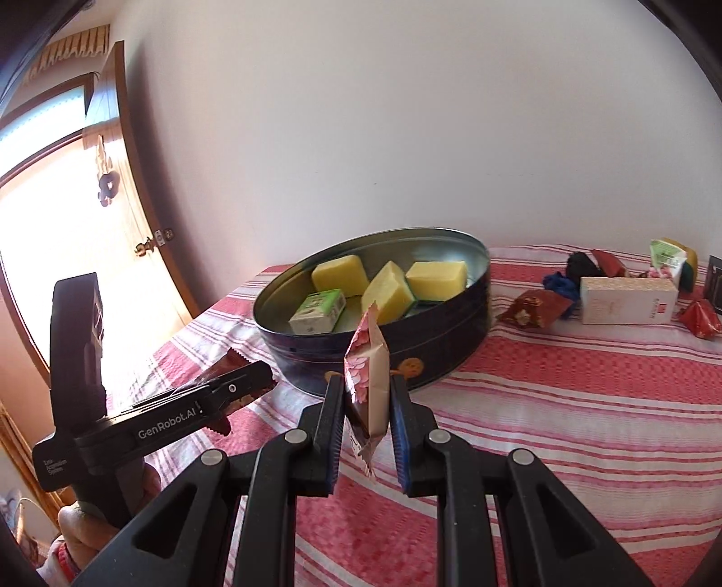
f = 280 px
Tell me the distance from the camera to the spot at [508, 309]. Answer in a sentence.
Looking through the camera, the spot at [508, 309] is about 250 mm away.
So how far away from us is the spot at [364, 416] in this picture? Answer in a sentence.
The distance from the camera to the spot at [364, 416] is 95 mm.
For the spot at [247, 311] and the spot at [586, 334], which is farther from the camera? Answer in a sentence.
Out of the spot at [247, 311] and the spot at [586, 334], the one further from the camera is the spot at [247, 311].
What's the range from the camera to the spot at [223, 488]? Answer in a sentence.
Measured from the camera, the spot at [223, 488] is 55 mm away.
